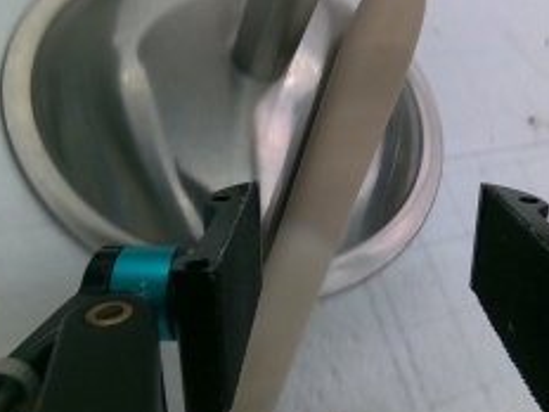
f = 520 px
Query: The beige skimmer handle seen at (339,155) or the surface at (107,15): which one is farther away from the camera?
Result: surface at (107,15)
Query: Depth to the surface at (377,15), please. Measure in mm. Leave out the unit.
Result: 166
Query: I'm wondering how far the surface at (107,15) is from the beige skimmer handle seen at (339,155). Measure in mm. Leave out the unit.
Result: 95
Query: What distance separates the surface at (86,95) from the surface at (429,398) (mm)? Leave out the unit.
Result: 137
